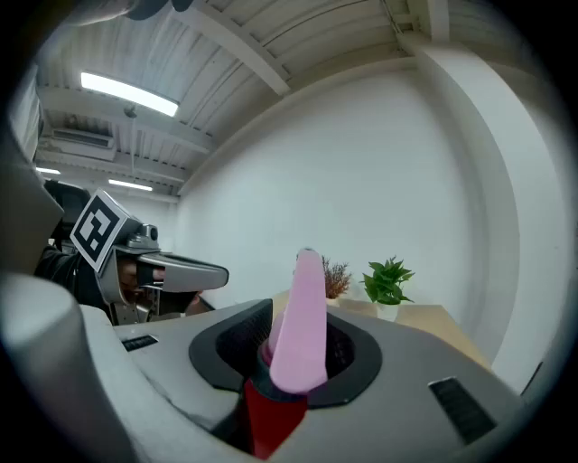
Question: The point at (333, 147) or the point at (207, 228), farther from camera? Reply in plain English.
Answer: Farther: the point at (207, 228)

Question: What distance is the point at (378, 271) from the camera at? Reply in plain English.
Answer: Somewhere near 0.49 metres.

Question: Which is the more distant of the point at (259, 211) and the point at (202, 210)? Reply in plain English.
Answer: The point at (202, 210) is the more distant one.

Question: How far off is the point at (198, 212) from whoever took this picture? Reply in plain English.
Answer: Depth: 2.40 metres.

